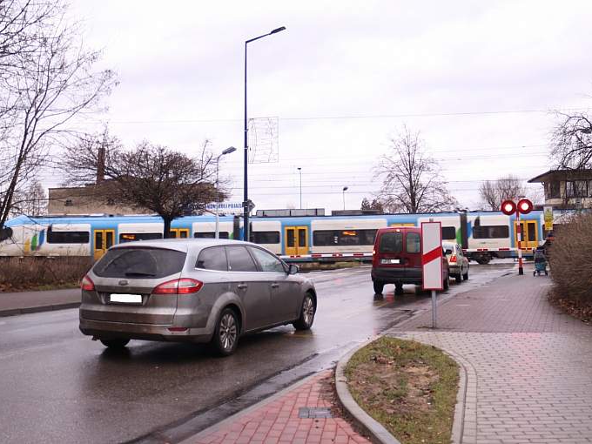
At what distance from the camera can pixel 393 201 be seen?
4884cm

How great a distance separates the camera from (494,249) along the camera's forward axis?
37165 mm

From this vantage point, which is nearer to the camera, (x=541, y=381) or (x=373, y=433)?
(x=373, y=433)

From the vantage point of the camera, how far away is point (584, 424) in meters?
4.50

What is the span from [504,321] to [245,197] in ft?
59.7

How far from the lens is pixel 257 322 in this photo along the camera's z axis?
27.7ft

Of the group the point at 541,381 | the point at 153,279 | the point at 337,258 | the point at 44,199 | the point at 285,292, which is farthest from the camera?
the point at 337,258

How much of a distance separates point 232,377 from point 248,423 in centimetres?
200

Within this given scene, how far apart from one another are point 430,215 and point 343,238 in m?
5.93

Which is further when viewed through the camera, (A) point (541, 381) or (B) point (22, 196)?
(B) point (22, 196)

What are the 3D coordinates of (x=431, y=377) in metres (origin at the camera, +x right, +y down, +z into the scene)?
(1.43, 1.64, 6.03)

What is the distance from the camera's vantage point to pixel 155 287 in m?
7.20

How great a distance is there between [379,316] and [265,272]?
406cm

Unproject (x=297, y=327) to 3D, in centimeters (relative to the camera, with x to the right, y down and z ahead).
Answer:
(2, 188, 1009)

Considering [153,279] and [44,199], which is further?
[44,199]

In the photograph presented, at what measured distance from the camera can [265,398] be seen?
18.6ft

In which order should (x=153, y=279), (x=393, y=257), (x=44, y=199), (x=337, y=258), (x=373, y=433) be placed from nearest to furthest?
1. (x=373, y=433)
2. (x=153, y=279)
3. (x=393, y=257)
4. (x=44, y=199)
5. (x=337, y=258)

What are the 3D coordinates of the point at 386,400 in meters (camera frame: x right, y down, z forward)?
(0.82, 1.63, 5.19)

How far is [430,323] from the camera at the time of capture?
33.6 ft

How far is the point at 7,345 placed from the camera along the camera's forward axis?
8705 millimetres

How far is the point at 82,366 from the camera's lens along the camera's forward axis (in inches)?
280

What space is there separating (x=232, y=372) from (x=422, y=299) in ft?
32.3

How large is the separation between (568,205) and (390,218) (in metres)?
20.9
